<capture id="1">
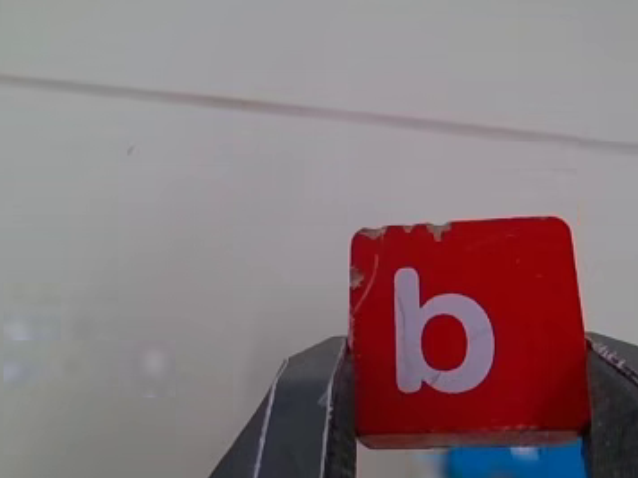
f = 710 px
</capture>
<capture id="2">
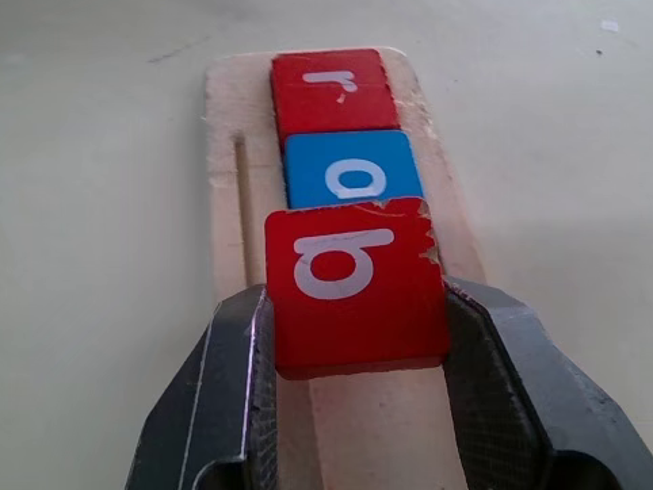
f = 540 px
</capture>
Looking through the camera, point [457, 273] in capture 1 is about 4 in away.
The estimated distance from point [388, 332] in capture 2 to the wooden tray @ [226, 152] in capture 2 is 3 in.
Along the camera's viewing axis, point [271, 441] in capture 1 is 3 in out.
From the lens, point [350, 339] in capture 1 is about 4 in away.
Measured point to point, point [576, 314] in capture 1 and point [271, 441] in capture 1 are 2 in apart.
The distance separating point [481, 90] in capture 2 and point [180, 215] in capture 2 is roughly 4 in.
